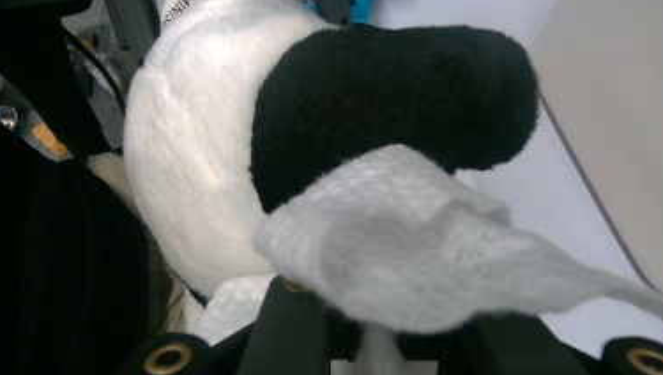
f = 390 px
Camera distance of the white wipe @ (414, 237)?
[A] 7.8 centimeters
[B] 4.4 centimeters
A
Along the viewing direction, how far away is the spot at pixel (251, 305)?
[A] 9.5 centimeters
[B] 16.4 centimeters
A
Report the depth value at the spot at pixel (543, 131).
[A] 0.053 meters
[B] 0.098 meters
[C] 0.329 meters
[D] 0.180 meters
C
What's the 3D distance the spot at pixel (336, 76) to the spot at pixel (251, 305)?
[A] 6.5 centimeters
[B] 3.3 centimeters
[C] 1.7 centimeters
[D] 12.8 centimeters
A
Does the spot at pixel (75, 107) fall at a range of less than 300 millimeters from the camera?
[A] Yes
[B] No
B
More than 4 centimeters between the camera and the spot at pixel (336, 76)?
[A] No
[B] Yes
B
